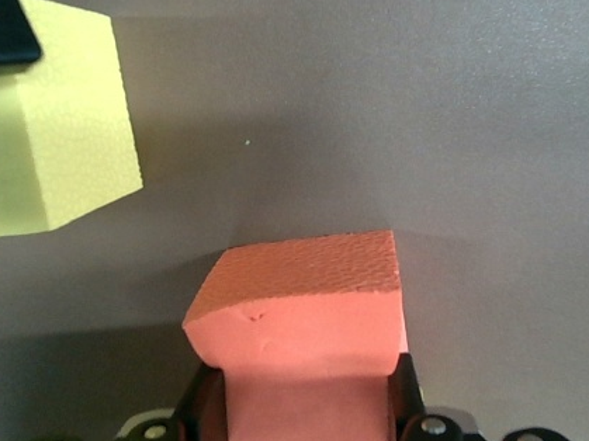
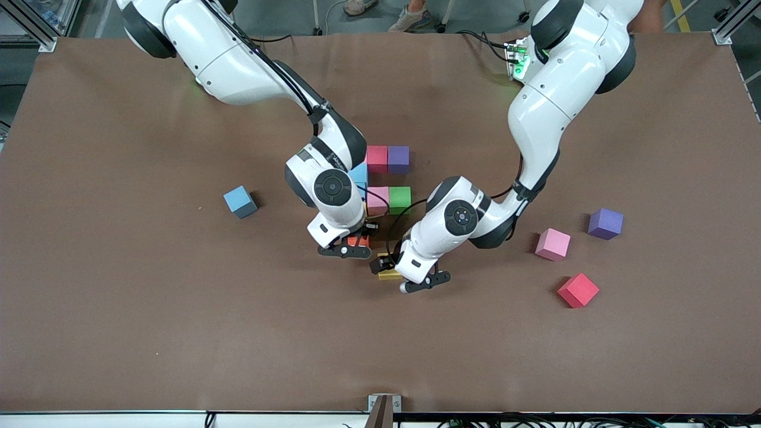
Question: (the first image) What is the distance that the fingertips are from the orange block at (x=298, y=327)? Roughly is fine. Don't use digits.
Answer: four centimetres

